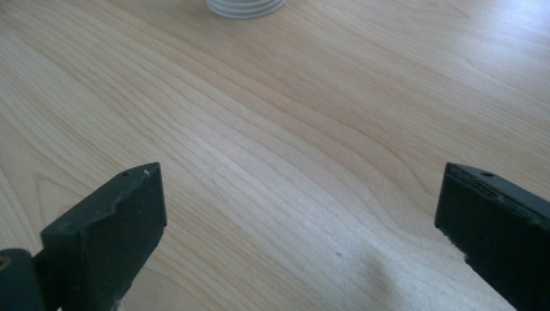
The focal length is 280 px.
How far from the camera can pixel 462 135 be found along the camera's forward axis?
6.31 inches

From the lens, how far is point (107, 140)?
0.171 meters

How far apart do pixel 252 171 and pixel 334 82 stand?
0.084 meters

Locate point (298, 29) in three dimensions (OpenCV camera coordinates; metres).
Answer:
(0.019, -0.098, 0.219)

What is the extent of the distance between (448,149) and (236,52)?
15.3cm

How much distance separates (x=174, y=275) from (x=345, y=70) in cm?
16.0

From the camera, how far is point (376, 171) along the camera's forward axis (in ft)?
0.495

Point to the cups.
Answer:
[247,5]

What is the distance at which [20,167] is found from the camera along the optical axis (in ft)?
0.537

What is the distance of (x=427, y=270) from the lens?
0.124 m

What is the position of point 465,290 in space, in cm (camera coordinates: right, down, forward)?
(8.1, 5.8, 11.9)

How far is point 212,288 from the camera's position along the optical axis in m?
0.125

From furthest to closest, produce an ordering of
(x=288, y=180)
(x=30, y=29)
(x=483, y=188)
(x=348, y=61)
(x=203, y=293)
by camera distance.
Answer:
1. (x=30, y=29)
2. (x=348, y=61)
3. (x=288, y=180)
4. (x=203, y=293)
5. (x=483, y=188)

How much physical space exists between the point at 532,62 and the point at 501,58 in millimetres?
18

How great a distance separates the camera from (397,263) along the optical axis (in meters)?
0.126

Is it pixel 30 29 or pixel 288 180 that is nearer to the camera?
pixel 288 180

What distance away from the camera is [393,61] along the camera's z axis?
19.5 cm

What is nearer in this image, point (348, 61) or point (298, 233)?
point (298, 233)
